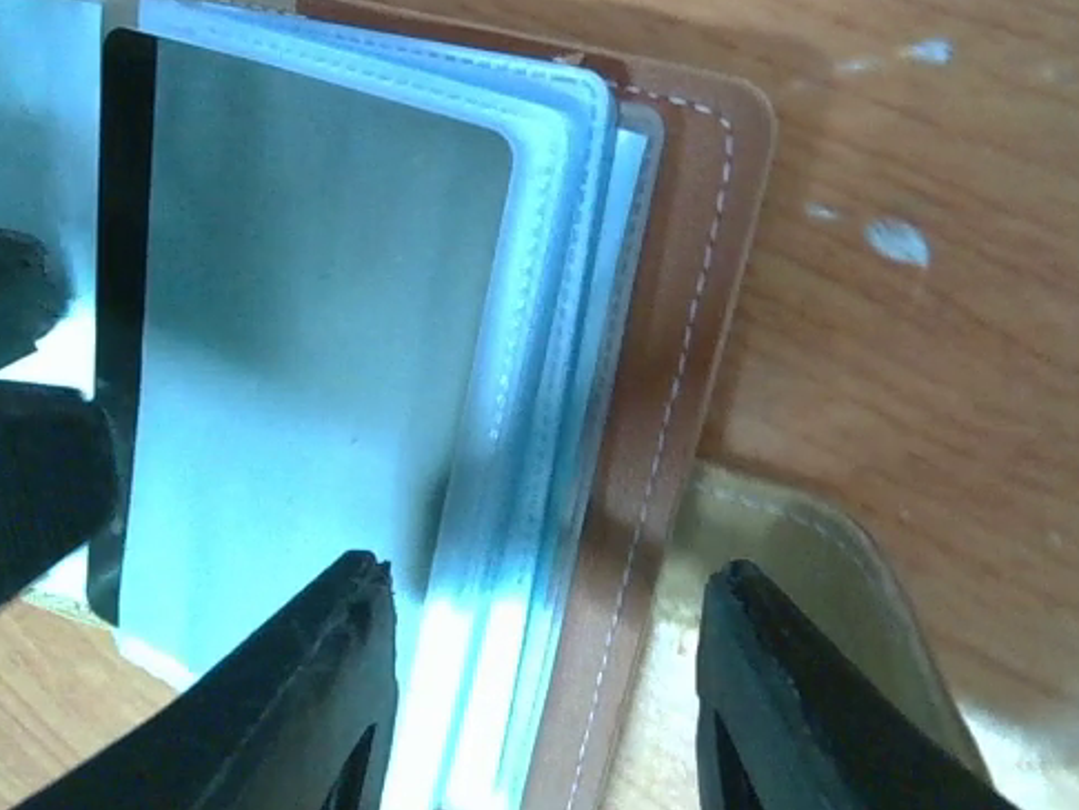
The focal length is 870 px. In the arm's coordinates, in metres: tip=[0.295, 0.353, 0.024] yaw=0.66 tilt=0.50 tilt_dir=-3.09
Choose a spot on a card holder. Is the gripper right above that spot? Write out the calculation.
Card holder: at (636, 167)
Spot straight below the gripper: (581, 561)
Gap right in the picture ≈ 0.006 m
Gap up in the picture ≈ 0.046 m
Picture right, in the arm's axes = (cos(yaw), sin(yaw)) = (cos(0.66), sin(0.66)) = (0.790, 0.613)
Picture up, in the arm's axes = (-sin(yaw), cos(yaw)) = (-0.613, 0.790)
Move = gap right · picture right + gap up · picture up = 0.006 · (0.790, 0.613) + 0.046 · (-0.613, 0.790) = (-0.023, 0.040) m
Target = tip + move = (0.295, 0.353) + (-0.023, 0.040) = (0.272, 0.393) m
Length of the move = √((-0.023)² + 0.040²) = 0.046 m
Lined up (within 0.02 m)? 0.046 ≥ 0.02, so no
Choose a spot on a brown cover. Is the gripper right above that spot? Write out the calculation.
Brown cover: at (718, 120)
Spot straight below the gripper: (581, 561)
Gap right in the picture ≈ 0.014 m
Gap up in the picture ≈ 0.051 m
Picture right, in the arm's axes = (cos(yaw), sin(yaw)) = (cos(0.66), sin(0.66)) = (0.790, 0.613)
Picture up, in the arm's axes = (-sin(yaw), cos(yaw)) = (-0.613, 0.790)
Move = gap right · picture right + gap up · picture up = 0.014 · (0.790, 0.613) + 0.051 · (-0.613, 0.790) = (-0.020, 0.049) m
Target = tip + move = (0.295, 0.353) + (-0.020, 0.049) = (0.275, 0.402) m
Length of the move = √((-0.020)² + 0.049²) = 0.053 m
Lined up (within 0.02 m)? 0.053 ≥ 0.02, so no
